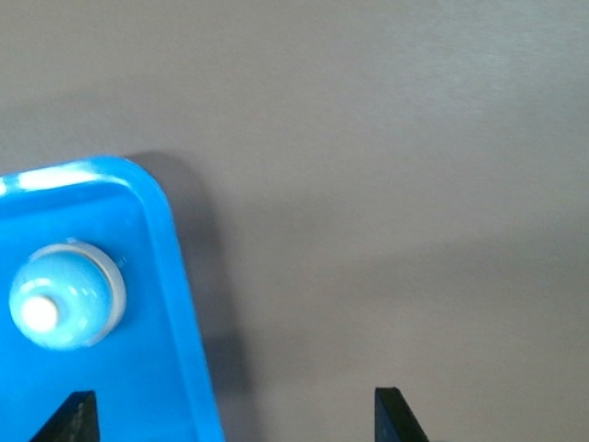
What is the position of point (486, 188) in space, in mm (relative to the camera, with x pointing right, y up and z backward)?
(106, 18, -268)

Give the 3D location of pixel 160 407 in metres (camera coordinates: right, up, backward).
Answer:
(-0.086, -0.120, -0.295)

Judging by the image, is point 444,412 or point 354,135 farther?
point 444,412

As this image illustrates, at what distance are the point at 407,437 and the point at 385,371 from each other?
0.572 feet

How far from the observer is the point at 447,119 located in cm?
26.4

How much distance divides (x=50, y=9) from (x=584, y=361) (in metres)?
0.370

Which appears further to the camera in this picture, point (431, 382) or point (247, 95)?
point (431, 382)

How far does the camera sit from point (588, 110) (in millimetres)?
260

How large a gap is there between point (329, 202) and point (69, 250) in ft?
0.508

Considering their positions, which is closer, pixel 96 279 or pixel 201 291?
pixel 96 279

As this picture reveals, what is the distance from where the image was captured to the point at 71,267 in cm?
25.7

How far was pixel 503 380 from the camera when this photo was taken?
0.284m

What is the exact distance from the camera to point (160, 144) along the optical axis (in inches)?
10.71

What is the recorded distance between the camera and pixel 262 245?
27.9cm

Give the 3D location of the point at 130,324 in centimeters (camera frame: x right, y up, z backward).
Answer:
(-10.3, -6.5, -28.8)

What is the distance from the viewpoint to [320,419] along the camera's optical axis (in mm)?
294

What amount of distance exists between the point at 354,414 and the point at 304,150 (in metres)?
0.165

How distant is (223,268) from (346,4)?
0.164m

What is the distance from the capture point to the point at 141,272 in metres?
0.282

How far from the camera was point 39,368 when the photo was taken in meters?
0.296

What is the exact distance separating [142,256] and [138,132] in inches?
2.92
